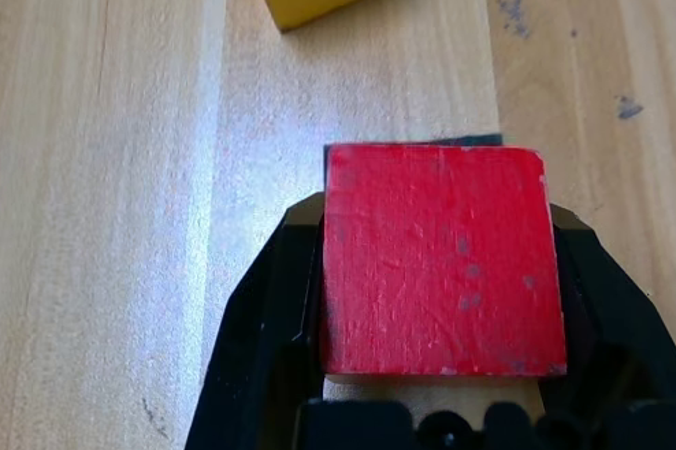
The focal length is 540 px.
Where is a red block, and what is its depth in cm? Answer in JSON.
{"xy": [438, 257], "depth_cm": 10.3}
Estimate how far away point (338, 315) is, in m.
0.10
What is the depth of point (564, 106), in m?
0.15
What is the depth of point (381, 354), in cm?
9.6
